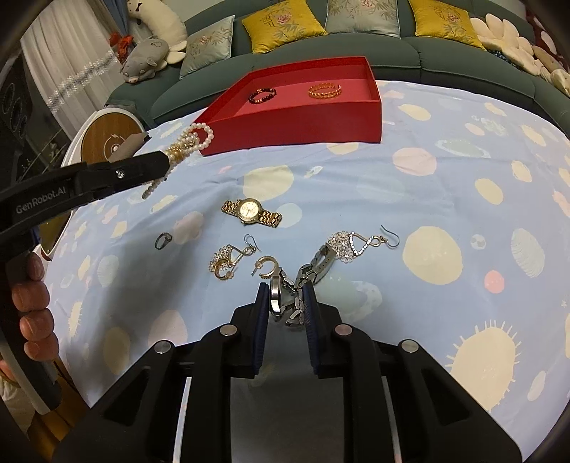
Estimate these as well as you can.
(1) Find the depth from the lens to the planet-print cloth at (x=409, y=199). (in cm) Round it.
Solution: The depth is 16 centimetres.
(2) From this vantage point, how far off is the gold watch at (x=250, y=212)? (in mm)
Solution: 188 millimetres, roughly.
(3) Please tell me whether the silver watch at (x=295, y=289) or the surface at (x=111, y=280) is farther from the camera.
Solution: That's the surface at (x=111, y=280).
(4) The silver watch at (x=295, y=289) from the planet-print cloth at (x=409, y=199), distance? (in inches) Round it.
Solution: I get 5 inches.
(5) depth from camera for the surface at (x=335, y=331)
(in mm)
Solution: 72 millimetres or so.
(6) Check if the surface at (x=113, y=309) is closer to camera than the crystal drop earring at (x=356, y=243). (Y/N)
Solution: N
